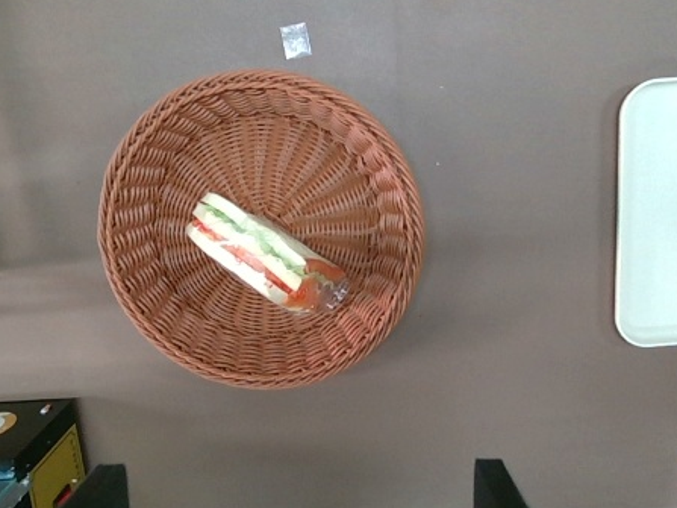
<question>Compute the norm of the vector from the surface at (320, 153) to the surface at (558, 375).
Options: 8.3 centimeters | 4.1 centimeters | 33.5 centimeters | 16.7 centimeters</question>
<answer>33.5 centimeters</answer>
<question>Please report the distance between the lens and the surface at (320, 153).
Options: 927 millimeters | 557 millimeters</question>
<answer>557 millimeters</answer>
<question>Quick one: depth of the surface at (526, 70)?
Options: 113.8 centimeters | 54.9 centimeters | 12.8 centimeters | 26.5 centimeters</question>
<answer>54.9 centimeters</answer>
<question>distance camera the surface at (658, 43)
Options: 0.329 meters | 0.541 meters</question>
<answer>0.541 meters</answer>
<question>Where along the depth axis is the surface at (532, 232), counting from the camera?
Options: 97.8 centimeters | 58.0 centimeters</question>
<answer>58.0 centimeters</answer>
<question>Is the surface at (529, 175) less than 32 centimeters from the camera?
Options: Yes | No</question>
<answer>No</answer>
